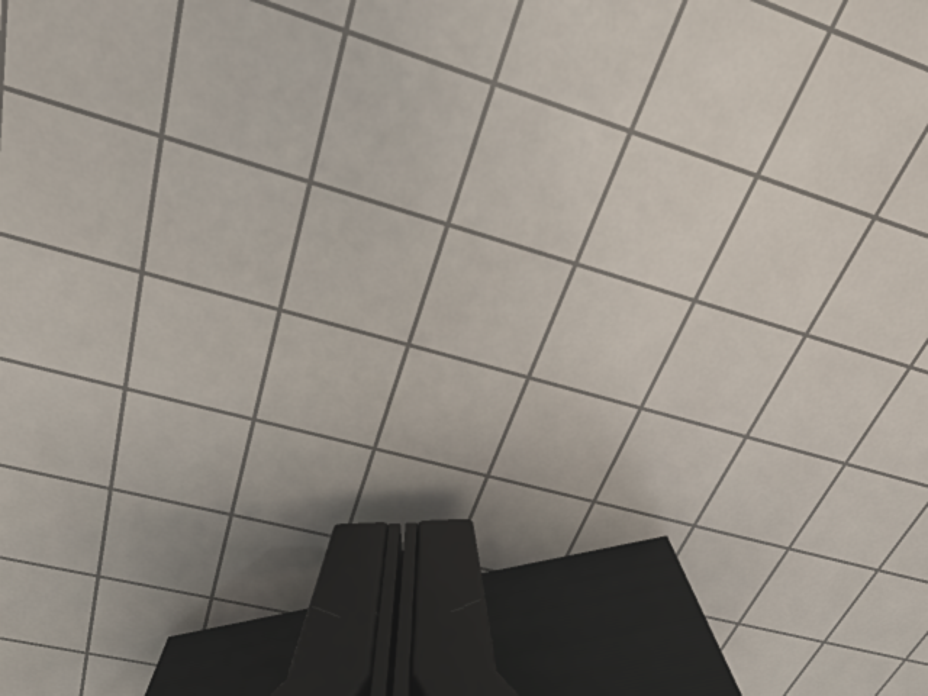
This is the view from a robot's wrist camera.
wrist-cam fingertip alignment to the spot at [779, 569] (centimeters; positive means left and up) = [-7.5, -1.8]
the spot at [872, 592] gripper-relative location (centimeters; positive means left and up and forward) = [-9.6, -2.6, 1.5]
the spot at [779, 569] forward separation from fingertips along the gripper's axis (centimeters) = 1.4
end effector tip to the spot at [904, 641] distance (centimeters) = 11.6
